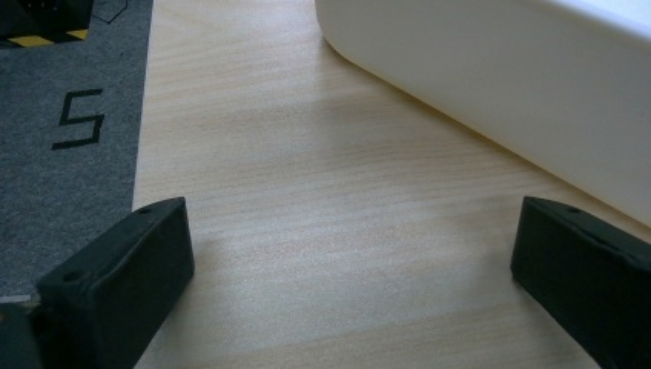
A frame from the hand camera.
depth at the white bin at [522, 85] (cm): 9.4
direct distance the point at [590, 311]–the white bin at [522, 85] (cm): 6.0
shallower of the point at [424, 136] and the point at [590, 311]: point at [590, 311]
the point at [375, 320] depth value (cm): 9.6
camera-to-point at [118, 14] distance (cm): 108.6
